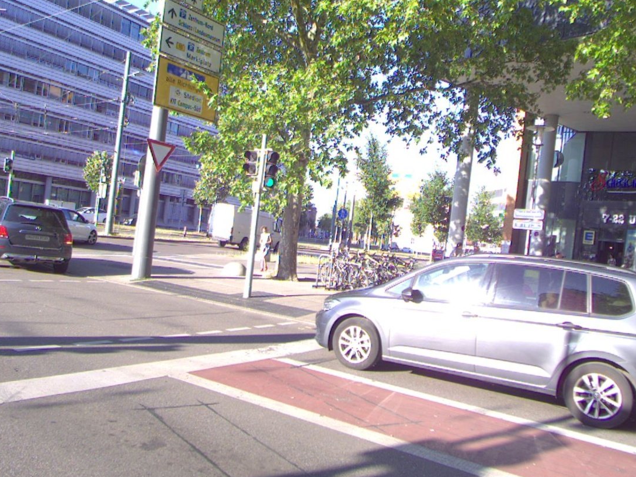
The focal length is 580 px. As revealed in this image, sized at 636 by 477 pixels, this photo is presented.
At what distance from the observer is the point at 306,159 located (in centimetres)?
1713

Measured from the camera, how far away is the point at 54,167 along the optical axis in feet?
209

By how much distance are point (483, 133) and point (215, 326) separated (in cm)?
1499

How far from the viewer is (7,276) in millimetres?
12356

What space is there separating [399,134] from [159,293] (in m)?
9.18

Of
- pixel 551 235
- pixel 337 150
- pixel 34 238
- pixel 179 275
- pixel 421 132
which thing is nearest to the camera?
pixel 34 238

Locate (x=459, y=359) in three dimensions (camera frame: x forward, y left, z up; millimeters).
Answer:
(6628, -1621, -1338)

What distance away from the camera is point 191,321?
31.3ft

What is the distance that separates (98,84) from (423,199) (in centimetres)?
4323

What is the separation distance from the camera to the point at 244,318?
417 inches

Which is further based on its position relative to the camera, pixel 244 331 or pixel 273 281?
pixel 273 281

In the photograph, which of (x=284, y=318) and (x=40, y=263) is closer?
(x=284, y=318)

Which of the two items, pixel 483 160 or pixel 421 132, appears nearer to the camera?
pixel 421 132

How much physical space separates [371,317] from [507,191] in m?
34.6

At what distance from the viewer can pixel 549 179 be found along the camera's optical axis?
34.8m

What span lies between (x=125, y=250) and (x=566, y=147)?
3018 centimetres

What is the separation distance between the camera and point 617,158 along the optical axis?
3926 centimetres

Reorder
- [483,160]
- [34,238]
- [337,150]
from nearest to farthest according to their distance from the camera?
[34,238] < [337,150] < [483,160]

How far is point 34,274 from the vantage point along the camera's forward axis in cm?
1326

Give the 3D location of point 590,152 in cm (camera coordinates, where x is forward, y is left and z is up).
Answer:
(3791, -1783, 544)

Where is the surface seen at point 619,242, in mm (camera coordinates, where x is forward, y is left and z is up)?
(33306, -17308, -219)

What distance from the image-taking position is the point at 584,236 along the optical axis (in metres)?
35.0

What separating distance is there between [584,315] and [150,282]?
1062 centimetres
